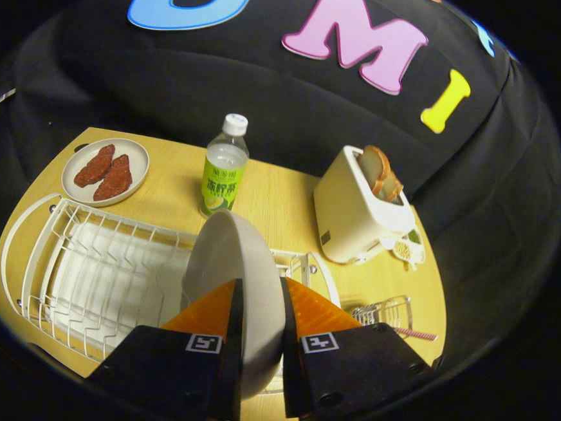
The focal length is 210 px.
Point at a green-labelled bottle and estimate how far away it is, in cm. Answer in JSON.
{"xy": [224, 167], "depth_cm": 26.1}
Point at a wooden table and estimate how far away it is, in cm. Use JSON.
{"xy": [278, 198], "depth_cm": 44.2}
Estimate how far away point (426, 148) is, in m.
0.594
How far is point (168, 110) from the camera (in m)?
0.447
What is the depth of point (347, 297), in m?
0.319
